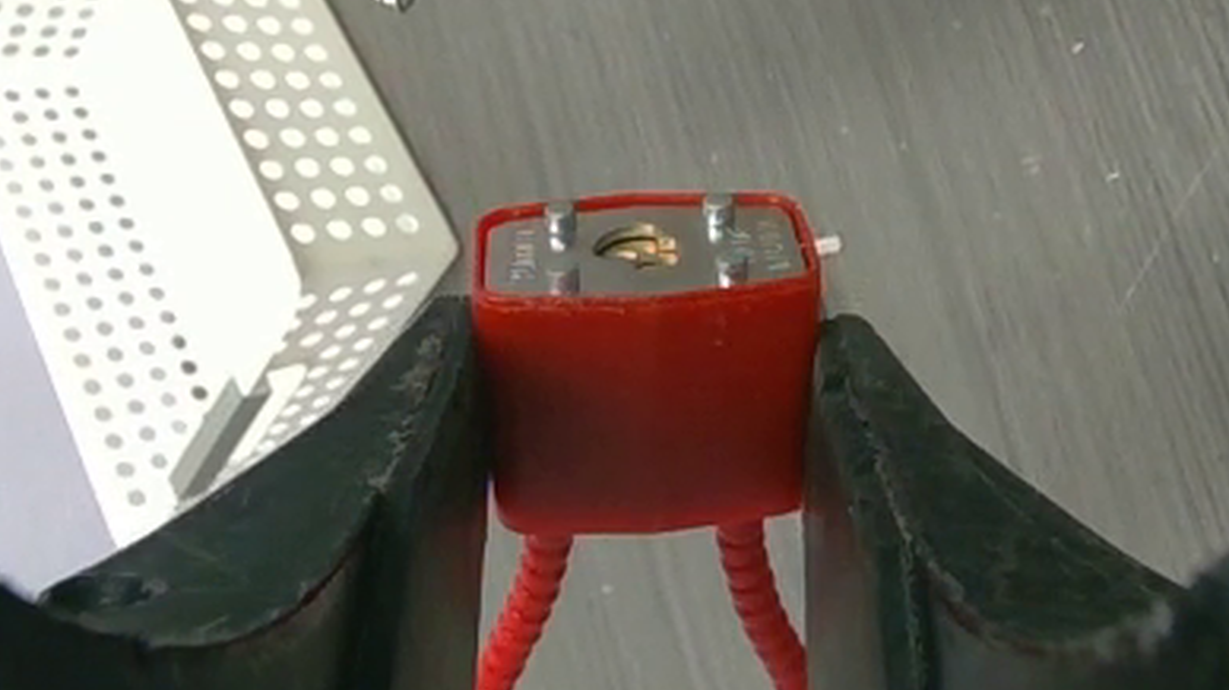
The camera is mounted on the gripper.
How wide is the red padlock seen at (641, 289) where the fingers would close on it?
In reality, the red padlock seen at (641, 289) is 3.1 cm wide.
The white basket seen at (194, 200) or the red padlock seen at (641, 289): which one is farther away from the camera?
For the white basket seen at (194, 200) versus the red padlock seen at (641, 289), the deeper object is the white basket.
